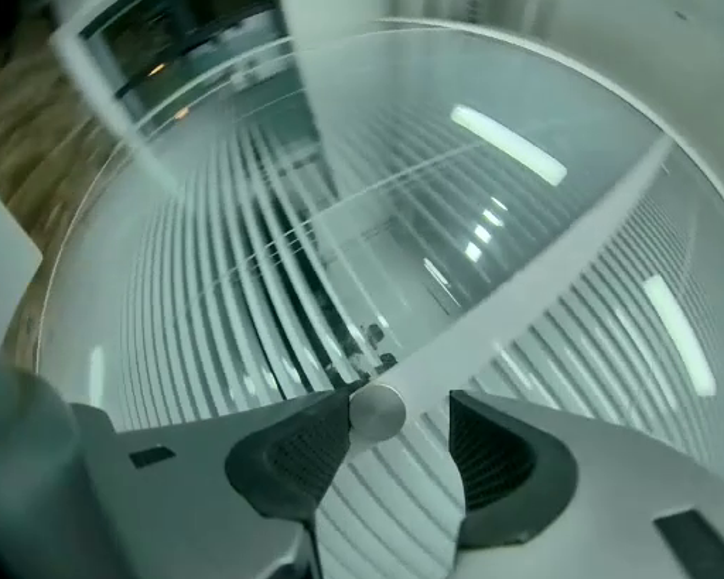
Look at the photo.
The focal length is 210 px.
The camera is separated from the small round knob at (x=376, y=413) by 105 mm.
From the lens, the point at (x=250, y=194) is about 257 mm away.
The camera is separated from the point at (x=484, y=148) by 215 mm.
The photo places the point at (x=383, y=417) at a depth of 103 mm.
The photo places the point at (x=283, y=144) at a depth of 290 mm.
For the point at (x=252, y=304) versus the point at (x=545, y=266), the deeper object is the point at (x=252, y=304).
